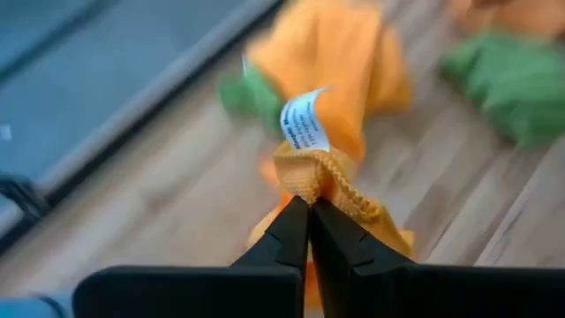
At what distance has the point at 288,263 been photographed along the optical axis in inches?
2.33

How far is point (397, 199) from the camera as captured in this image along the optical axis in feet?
1.144

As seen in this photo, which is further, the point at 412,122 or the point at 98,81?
the point at 98,81

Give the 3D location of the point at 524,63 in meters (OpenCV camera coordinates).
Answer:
(0.299, -0.122, 0.352)

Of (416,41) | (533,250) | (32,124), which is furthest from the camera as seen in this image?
(32,124)

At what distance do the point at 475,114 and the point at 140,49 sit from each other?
5.093 feet

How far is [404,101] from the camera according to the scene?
1.247 feet

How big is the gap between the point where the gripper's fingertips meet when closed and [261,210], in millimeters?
242

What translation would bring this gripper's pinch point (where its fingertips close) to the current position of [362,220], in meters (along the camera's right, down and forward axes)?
(0.020, 0.004, 0.001)

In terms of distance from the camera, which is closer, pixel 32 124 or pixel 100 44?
pixel 32 124

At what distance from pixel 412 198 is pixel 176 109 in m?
0.327

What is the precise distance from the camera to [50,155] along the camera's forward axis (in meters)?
1.283

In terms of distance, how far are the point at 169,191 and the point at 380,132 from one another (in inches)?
11.03

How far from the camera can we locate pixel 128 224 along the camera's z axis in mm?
340

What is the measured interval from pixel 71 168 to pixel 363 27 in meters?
0.403

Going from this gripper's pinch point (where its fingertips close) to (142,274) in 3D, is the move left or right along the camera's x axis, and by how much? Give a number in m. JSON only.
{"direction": "left", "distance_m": 0.027}

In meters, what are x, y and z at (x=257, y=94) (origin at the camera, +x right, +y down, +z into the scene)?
(-0.034, -0.083, 0.353)

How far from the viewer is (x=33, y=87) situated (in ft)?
4.581

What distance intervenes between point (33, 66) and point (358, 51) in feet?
5.816

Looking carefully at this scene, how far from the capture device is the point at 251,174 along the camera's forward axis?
1.177ft

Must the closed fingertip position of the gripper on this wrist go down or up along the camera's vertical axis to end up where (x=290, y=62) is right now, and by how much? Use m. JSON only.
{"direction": "up", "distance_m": 0.141}

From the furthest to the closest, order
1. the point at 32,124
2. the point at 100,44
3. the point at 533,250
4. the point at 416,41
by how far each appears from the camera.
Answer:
the point at 100,44
the point at 32,124
the point at 416,41
the point at 533,250

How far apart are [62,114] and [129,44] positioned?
1.558 ft

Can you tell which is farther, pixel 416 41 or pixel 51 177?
pixel 416 41

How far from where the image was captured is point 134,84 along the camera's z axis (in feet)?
4.571

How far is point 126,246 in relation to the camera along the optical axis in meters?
0.333

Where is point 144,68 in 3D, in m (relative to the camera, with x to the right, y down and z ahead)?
(-0.702, -0.465, 1.423)
